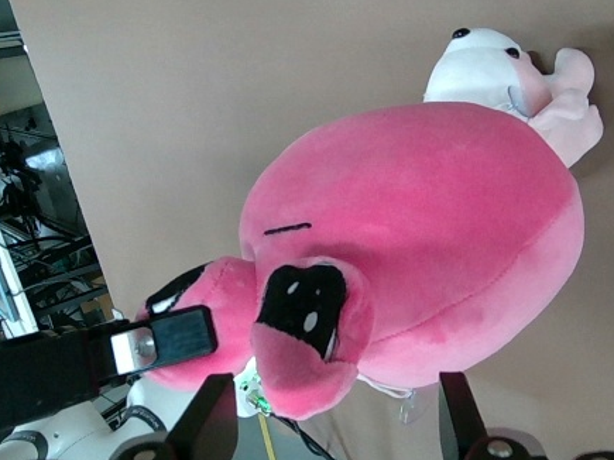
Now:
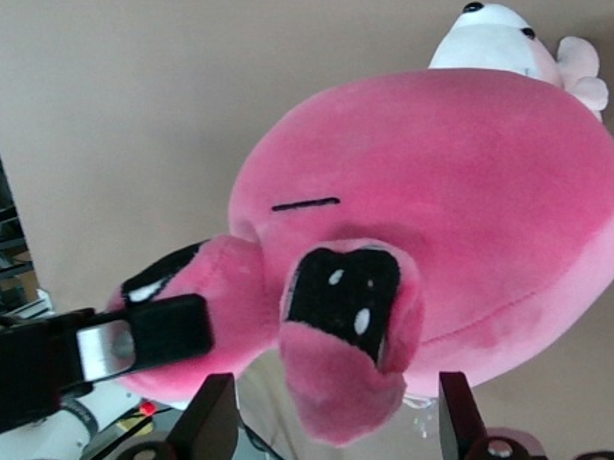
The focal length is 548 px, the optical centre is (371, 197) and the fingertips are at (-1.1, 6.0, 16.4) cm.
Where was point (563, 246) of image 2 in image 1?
[497, 255]
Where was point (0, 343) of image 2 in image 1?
[52, 345]
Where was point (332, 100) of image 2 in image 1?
[314, 139]
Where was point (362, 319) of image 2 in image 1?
[310, 320]
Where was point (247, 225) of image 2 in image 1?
[249, 246]
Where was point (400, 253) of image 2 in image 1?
[346, 267]
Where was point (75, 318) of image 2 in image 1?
[110, 326]
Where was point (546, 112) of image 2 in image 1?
[487, 140]
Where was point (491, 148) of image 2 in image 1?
[433, 176]
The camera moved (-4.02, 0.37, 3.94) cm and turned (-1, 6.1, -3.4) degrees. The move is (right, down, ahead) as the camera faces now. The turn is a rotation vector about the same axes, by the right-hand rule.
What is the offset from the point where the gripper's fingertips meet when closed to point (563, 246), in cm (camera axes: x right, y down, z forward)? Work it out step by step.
In image 1: (497, 255)
Lens distortion: small
Without the rotation = (497, 255) rotated by (1, -6.1, 3.4) degrees = (433, 250)
Disparity in x = 433 - 563 = -130 px
Pixels from centre = 433 - 371 = 62 px
Depth = (focal length · move right - pixels from centre · move ahead) / disparity = (548 · (-4.02) - 62 · 3.94) / (-130) = (-2202.96 - 244.28) / (-130) = -2447.24 / (-130) = 18.8 cm
Right of the camera = (x - centre x) · depth / focal length = (563 - 371) · 18.8 / 548 = 6.6 cm
Down from the camera = (y - centre y) · depth / focal length = (246 - 197) · 18.8 / 548 = 1.7 cm
From the fingertips = (right, down, depth) - fingertips = (6.6, 1.7, 18.8) - (-1.1, 6.0, 16.4) = (7.7, -4.3, 2.4) cm
Between the fingers? no
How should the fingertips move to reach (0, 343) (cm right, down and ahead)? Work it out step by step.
In image 1: (52, 345)
Lens distortion: small
Without the rotation = (52, 345) rotated by (1, -6.1, 3.4) degrees = (-39, 323)
Disparity in x = -39 - 0 = -39 px
Pixels from centre = -39 - 371 = -410 px
Depth = (focal length · move right - pixels from centre · move ahead) / disparity = (548 · (-4.02) - (-410) · 3.94) / (-39) = (-2202.96 - (-1615.4)) / (-39) = -587.56 / (-39) = 15.1 cm
Right of the camera = (x - centre x) · depth / focal length = (0 - 371) · 15.1 / 548 = -10.2 cm
Down from the camera = (y - centre y) · depth / focal length = (343 - 197) · 15.1 / 548 = 4.0 cm
From the fingertips = (right, down, depth) - fingertips = (-10.2, 4.0, 15.1) - (-1.1, 6.0, 16.4) = (-9.1, -2.0, -1.3) cm
Between the fingers? no
